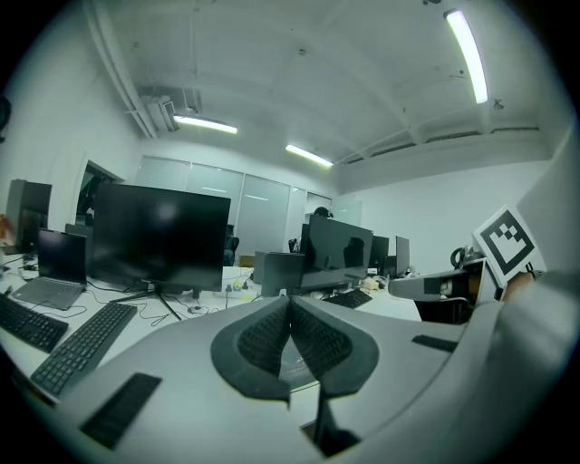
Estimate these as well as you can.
The depth at pixel (x=289, y=138) is 11.4 feet.
Looking at pixel (x=316, y=261) and pixel (x=372, y=296), the camera sits closer to pixel (x=316, y=261).
From the viewpoint of this photo, pixel (x=292, y=215) is 12.4 feet away.
Of pixel (x=192, y=200) and pixel (x=414, y=230), the shallower in depth is pixel (x=192, y=200).
The distance from the camera to pixel (x=275, y=227) is 11.6 feet.
